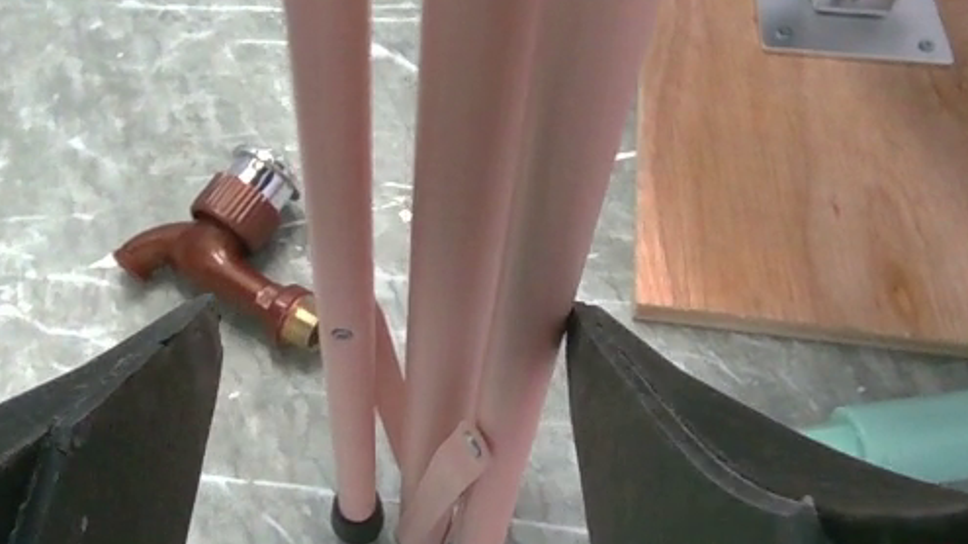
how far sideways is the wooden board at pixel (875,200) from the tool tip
219 mm right
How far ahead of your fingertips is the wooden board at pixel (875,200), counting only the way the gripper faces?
182 mm
